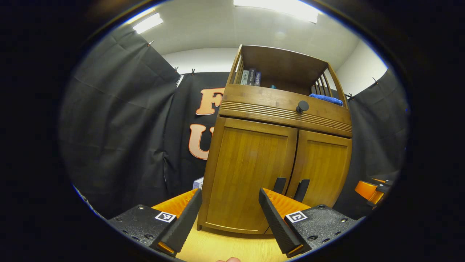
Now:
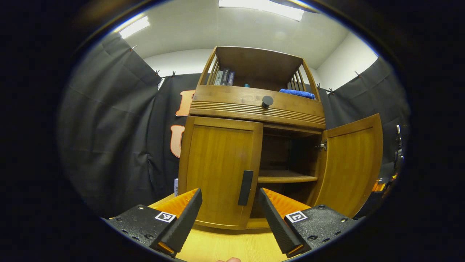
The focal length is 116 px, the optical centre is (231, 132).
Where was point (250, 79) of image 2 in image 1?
[275, 80]
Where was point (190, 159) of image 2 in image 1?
[218, 162]
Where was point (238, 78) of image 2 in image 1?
[263, 78]
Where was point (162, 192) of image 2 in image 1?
[175, 191]
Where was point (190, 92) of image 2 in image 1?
[211, 91]
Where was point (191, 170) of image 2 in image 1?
[218, 175]
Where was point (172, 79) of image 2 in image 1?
[191, 77]
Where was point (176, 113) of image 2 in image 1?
[196, 112]
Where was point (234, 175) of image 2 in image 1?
[265, 181]
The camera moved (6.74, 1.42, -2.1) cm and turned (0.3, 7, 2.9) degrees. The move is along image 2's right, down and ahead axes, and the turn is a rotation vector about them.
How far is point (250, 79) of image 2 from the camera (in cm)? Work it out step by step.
In image 1: (275, 80)
Lens distortion: too large to triangulate
Depth by eye ≈ 88.3 cm
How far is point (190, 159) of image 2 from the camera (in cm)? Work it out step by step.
In image 1: (218, 162)
Lens distortion: too large to triangulate
Depth by eye ≈ 40.3 cm
